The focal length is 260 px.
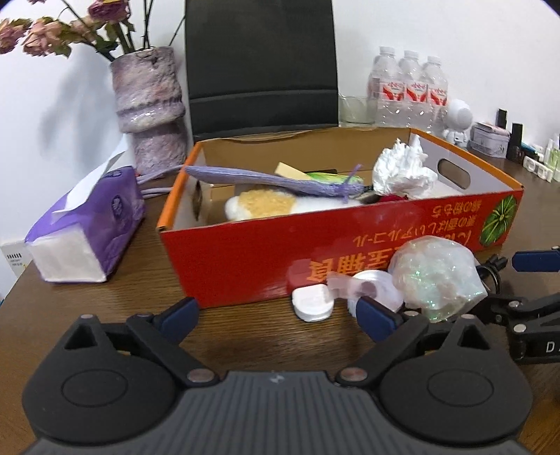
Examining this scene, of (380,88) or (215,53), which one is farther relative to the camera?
(380,88)

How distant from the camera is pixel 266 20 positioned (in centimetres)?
32.8

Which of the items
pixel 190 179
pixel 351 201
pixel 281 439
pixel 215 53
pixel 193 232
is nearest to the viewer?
pixel 281 439

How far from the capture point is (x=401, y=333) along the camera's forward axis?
7.9cm

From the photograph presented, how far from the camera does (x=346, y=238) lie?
16.3cm

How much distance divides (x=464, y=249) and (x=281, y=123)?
37.1 cm

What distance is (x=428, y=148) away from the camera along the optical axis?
33.0cm

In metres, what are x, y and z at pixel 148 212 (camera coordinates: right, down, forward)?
(-0.177, -0.031, 0.327)

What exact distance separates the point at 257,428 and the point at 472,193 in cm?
34.0

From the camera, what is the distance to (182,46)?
399 millimetres

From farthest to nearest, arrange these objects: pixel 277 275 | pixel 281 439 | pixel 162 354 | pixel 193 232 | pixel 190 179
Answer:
pixel 190 179 > pixel 277 275 > pixel 193 232 > pixel 162 354 > pixel 281 439

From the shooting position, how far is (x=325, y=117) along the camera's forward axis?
41.9 cm

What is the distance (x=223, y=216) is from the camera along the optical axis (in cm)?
30.0

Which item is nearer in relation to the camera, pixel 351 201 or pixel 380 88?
pixel 351 201

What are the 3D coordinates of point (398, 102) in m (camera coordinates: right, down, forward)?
(0.255, -0.282, 0.460)

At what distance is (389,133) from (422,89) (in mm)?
230

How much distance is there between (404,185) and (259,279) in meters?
0.156

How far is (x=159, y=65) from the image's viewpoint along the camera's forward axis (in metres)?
0.349

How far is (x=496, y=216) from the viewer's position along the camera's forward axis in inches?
7.23

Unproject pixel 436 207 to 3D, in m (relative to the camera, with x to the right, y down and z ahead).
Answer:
(0.114, -0.020, 0.162)

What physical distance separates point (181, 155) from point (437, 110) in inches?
22.39

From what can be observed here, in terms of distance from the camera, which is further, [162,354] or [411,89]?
[411,89]

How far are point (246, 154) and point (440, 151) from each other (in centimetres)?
27.7
